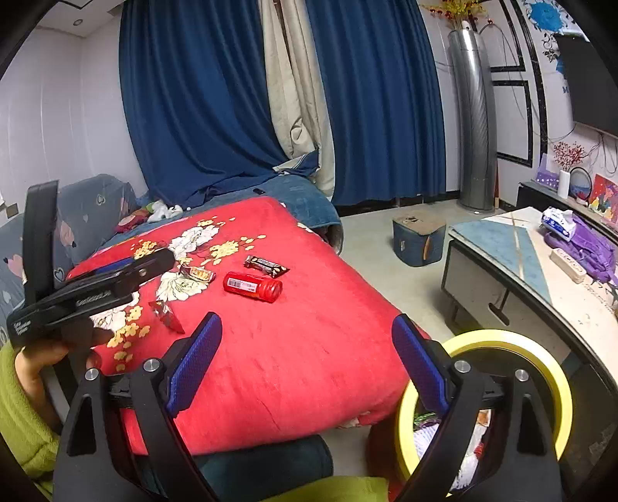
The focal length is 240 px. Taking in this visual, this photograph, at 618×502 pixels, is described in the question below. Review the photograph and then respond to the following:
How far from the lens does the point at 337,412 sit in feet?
0.637

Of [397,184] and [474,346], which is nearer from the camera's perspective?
[474,346]

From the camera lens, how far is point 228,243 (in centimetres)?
50.5

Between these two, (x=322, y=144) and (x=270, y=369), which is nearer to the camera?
(x=270, y=369)

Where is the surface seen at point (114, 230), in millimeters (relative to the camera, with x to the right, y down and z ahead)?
(-1404, -168, 1301)

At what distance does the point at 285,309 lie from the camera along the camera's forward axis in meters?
0.302

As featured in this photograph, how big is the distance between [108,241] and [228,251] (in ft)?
4.652

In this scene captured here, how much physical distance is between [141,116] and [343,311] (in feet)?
6.397

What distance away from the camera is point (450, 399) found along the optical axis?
56 millimetres

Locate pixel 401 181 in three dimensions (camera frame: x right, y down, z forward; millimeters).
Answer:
(846, -648, 1945)

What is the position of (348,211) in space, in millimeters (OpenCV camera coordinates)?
(367, -384, 2087)

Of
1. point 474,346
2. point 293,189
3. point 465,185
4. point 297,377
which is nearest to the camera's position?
point 297,377

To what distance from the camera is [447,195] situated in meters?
2.082

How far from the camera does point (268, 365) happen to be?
0.224 m

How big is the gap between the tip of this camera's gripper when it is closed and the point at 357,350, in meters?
0.130

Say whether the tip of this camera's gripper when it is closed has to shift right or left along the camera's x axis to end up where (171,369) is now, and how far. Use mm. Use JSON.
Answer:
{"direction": "left", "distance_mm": 50}

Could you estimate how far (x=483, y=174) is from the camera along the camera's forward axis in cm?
163.3

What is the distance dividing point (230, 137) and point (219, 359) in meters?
1.736

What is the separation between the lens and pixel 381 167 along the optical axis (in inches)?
73.12

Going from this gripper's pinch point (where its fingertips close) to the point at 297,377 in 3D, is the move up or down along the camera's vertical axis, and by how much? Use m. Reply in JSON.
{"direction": "down", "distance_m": 0.085}

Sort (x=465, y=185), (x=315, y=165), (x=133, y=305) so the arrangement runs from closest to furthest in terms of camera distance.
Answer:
1. (x=133, y=305)
2. (x=315, y=165)
3. (x=465, y=185)

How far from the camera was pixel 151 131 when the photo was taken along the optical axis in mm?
1306

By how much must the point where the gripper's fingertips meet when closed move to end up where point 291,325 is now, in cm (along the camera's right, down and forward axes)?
(-2.0, 4.9, 14.3)

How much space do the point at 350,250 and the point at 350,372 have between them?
4.539 feet

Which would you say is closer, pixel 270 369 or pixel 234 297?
pixel 270 369

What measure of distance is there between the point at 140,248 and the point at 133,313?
330mm

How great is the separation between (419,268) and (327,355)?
121.7 cm
